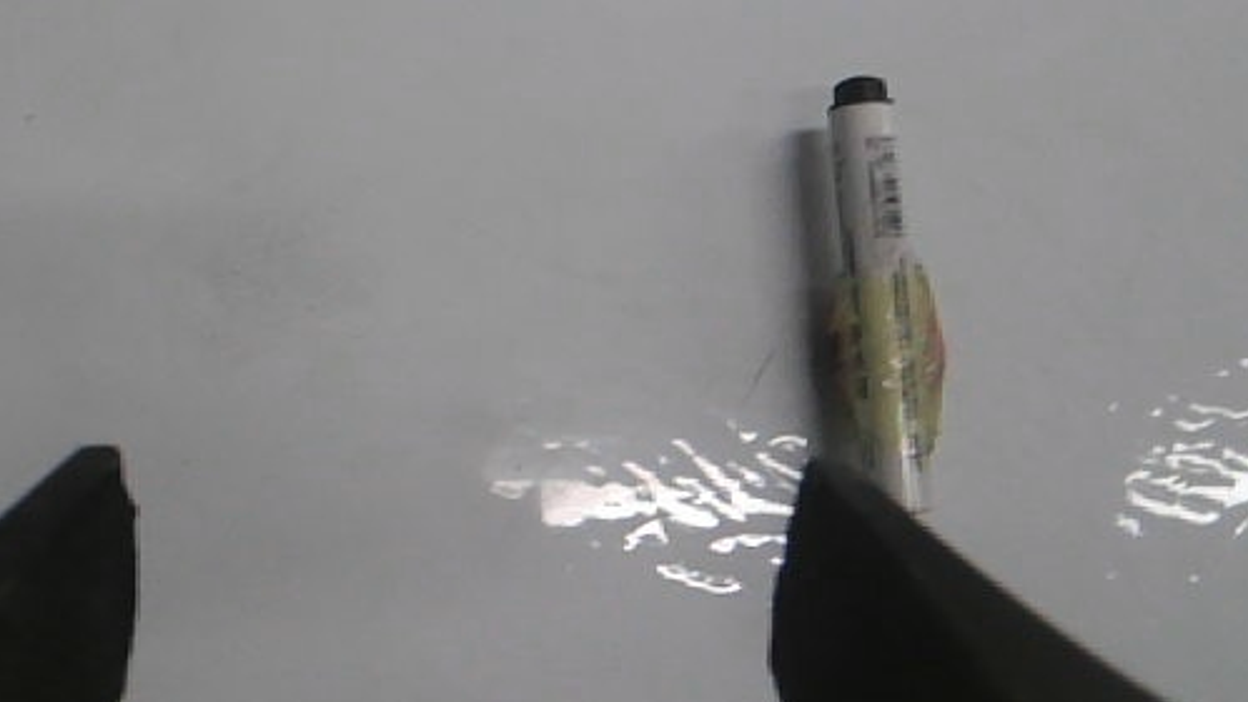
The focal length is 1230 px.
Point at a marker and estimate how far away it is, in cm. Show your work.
Position in the image: (888, 327)
Endpoints: (834, 298), (929, 290)
Size in the image = sqrt((929 - 834)^2 + (298 - 290)^2) = 95 px
Actual size ≈ 2.3 cm
Depth = focal length * actual size / size in the image = 1230 * 2.3 / 95 = 29.8 cm
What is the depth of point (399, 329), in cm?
31.4
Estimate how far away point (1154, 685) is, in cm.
31.8
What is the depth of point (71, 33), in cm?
31.8
